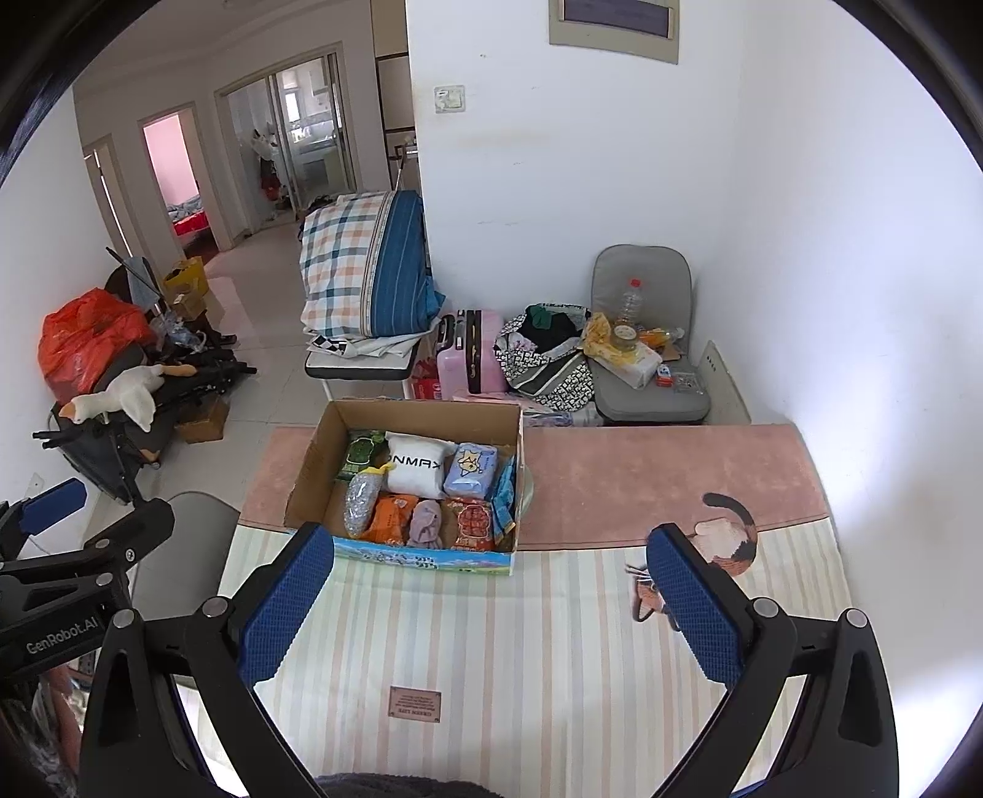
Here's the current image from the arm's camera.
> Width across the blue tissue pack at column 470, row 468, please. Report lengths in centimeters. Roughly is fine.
roughly 8 cm
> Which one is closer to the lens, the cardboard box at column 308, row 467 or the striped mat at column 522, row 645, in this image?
the striped mat
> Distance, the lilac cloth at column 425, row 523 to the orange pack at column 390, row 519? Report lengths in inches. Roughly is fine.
roughly 2 in
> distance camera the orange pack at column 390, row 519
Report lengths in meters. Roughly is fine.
roughly 0.55 m
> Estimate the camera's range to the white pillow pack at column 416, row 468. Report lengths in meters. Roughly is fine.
roughly 0.60 m
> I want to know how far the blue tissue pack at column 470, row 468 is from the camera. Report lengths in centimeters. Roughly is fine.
roughly 61 cm
